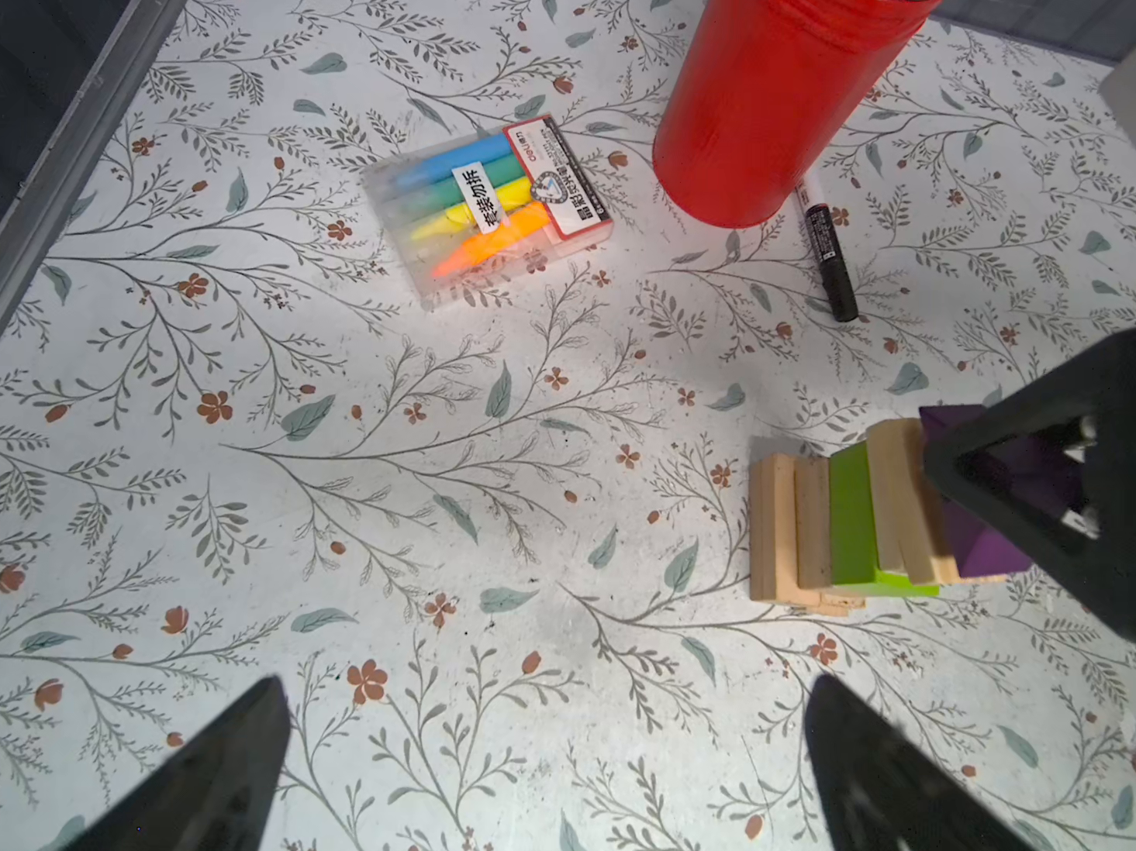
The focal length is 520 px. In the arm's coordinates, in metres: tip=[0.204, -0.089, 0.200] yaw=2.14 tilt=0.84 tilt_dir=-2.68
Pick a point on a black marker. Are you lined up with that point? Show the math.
Black marker: at (825, 254)
Spot straight below the gripper: (497, 655)
Gap right in the image ≈ 0.223 m
Gap up in the image ≈ 0.239 m
Image right, in the arm's axes = (cos(yaw), sin(yaw)) = (cos(2.14), sin(2.14)) = (-0.539, 0.842)
Image up, in the arm's axes = (-sin(yaw), cos(yaw)) = (-0.842, -0.539)
Move = gap right × image right + gap up × image up = 0.223 × (-0.539, 0.842) + 0.239 × (-0.842, -0.539) = (-0.321, 0.059) m
Target = tip + move = (0.204, -0.089) + (-0.321, 0.059) = (-0.117, -0.030) m
Length of the move = √((-0.321)² + 0.059²) = 0.326 m
Lined up (within 0.02 m)? 0.326 ≥ 0.02, so no
